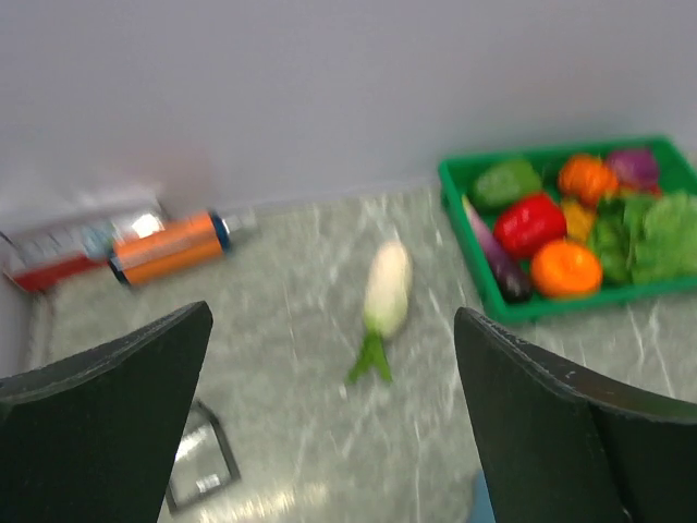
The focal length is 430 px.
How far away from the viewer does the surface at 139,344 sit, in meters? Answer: about 0.102 meters
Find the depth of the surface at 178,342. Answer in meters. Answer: about 0.122 meters
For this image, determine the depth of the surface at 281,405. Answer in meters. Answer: about 0.469 meters
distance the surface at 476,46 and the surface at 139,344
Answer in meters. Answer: about 0.475 meters
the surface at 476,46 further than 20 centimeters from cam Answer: yes
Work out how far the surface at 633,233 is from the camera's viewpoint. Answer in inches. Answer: about 19.4 inches
